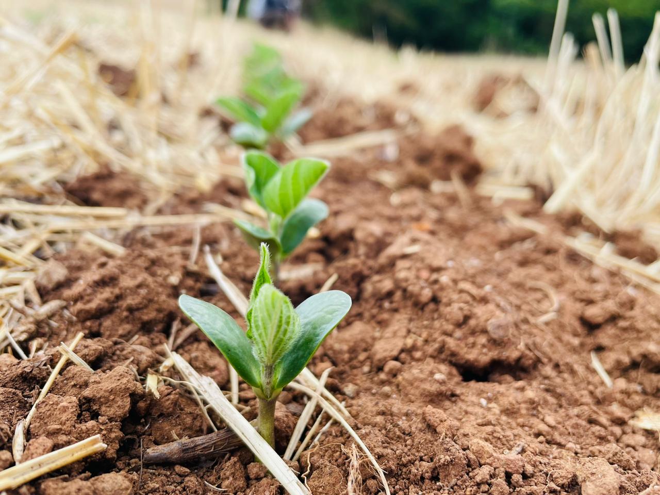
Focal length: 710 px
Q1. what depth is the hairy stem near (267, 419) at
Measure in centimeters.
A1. 20.6

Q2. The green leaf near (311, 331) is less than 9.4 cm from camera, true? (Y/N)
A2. N.

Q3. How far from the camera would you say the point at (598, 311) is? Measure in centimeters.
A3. 27.4

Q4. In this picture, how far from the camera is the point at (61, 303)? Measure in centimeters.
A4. 23.8

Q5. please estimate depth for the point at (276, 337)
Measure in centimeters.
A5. 19.3

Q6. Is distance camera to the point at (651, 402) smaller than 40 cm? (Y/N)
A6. Y.

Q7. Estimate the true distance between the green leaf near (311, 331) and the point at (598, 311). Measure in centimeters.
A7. 13.1

